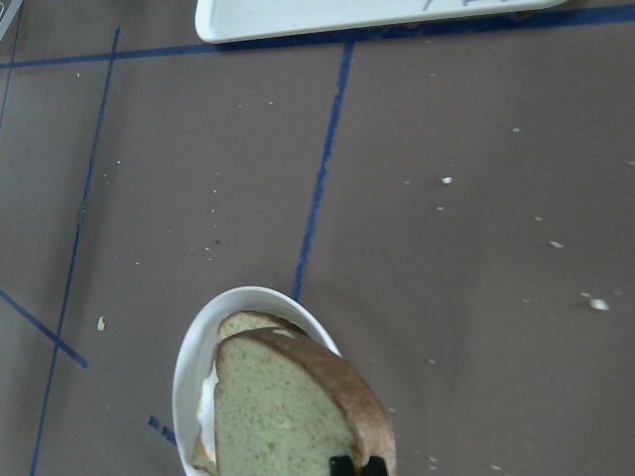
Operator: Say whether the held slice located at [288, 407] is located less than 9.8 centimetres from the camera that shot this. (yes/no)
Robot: no
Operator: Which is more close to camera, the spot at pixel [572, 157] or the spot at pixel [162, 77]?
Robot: the spot at pixel [572, 157]
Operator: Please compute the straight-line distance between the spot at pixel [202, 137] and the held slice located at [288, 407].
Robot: approximately 35.1 centimetres
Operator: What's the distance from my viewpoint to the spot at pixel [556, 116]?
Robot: approximately 26.7 centimetres
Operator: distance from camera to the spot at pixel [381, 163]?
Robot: approximately 33.7 centimetres
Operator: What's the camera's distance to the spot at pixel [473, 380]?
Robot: approximately 28.4 centimetres
